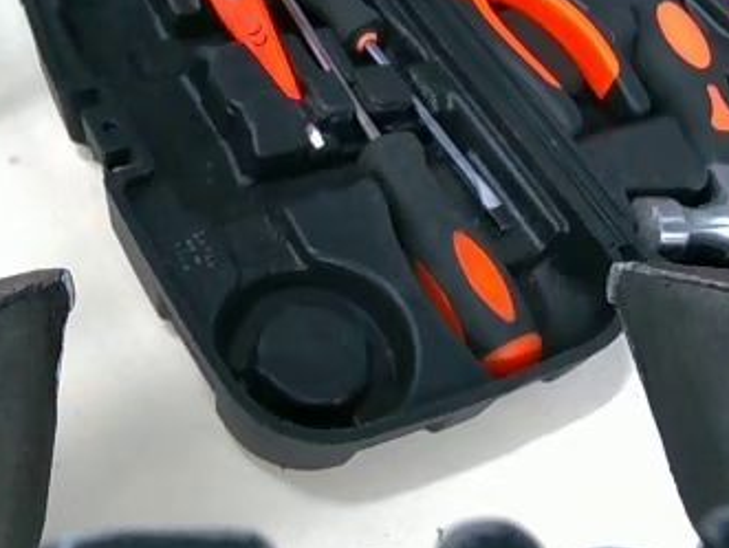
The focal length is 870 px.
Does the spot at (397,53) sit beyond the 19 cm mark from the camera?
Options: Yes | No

Yes

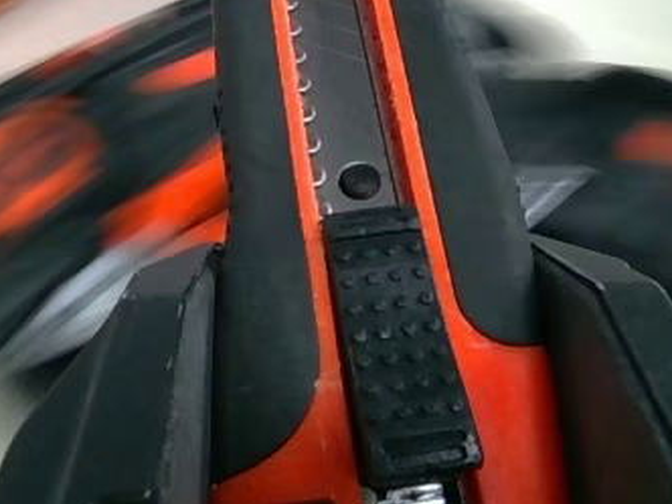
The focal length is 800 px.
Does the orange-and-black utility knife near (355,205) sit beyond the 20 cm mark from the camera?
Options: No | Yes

No

